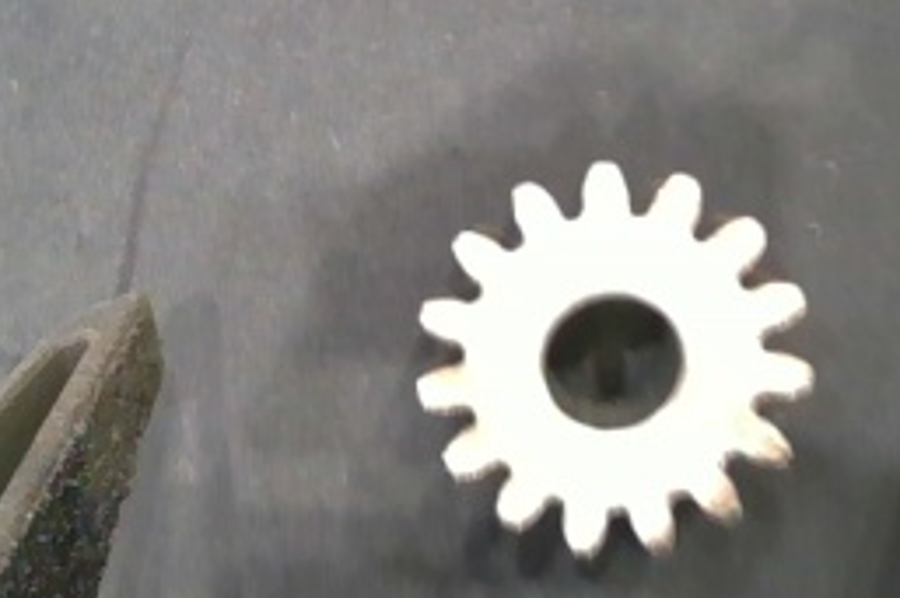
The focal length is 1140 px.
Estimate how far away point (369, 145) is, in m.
0.14
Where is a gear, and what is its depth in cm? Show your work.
Position in the image: (604, 470)
Endpoints: (614, 166), (614, 512)
Span in the image = 512 − 166 = 346 px
Actual span ≈ 3.7 cm
Depth = focal length × actual span / span in the image = 1140 × 3.7 / 346 = 12.2 cm
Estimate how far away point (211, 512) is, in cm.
15.2
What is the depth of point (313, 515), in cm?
15.2
